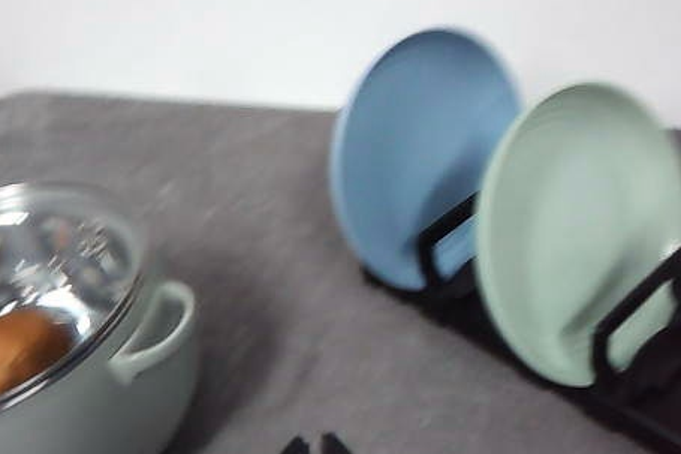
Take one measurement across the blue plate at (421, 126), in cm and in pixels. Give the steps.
Real size ≈ 18.5 cm
Opposite edges: (355, 250), (470, 38)
Size in pixels = √((470 − 355)² + (250 − 38)²) = 241 px
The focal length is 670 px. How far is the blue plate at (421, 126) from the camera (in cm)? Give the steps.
Depth = focal length × real size ÷ size in pixels = 670 × 18.5 ÷ 241 = 51.4 cm
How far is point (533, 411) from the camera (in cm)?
47.4
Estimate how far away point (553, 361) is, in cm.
44.2
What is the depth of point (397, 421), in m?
0.487
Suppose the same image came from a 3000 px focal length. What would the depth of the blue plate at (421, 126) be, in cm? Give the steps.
Depth = focal length × real size ÷ size in pixels = 3000 × 18.5 ÷ 241 = 230.3 cm
